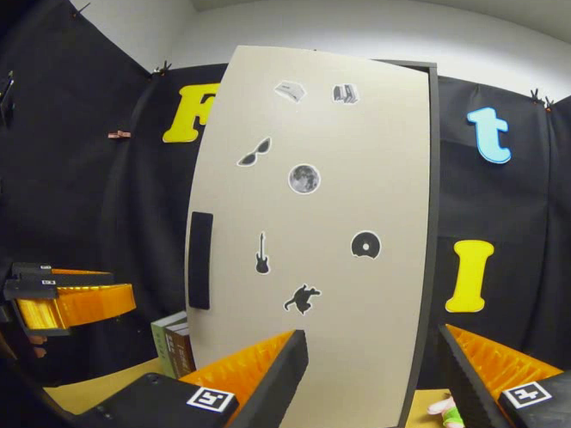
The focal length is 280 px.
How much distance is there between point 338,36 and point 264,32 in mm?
390

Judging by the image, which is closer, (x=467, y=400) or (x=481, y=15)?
(x=467, y=400)

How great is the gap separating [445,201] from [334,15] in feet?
4.09

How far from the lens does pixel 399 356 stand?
343 millimetres

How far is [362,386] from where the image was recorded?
0.34 m

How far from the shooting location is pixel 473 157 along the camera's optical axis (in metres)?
0.77

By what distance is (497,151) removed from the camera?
74.4 centimetres

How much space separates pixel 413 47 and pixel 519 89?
555mm

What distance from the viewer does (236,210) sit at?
37.2 centimetres

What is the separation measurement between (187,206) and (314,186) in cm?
64.5

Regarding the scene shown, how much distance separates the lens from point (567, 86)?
68.8 centimetres

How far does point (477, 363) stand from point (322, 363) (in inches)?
12.66

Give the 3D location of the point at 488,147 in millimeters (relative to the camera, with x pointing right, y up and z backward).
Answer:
(702, 276, -755)

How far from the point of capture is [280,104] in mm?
384

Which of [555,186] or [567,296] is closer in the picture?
[567,296]

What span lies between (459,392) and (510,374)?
0.03m

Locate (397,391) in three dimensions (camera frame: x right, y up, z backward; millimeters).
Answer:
(155, -337, -338)

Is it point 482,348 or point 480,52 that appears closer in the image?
point 482,348

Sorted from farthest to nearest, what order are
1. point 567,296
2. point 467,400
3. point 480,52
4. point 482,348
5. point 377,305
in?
point 480,52, point 567,296, point 377,305, point 482,348, point 467,400

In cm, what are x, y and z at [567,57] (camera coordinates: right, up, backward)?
(154.1, 110.0, -68.1)

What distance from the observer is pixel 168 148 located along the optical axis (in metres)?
0.94

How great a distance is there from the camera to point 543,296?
2.046 ft

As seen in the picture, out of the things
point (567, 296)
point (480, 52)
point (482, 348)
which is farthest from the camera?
point (480, 52)
